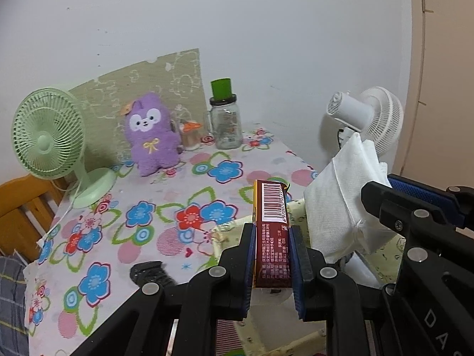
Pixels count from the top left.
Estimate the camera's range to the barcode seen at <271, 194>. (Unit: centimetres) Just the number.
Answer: 13.5
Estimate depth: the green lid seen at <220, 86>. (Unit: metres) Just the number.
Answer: 0.503
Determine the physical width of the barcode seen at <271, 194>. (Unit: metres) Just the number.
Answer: 0.014
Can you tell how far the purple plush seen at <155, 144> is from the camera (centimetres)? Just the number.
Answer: 49.6
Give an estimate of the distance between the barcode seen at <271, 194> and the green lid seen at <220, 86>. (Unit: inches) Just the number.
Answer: 17.7
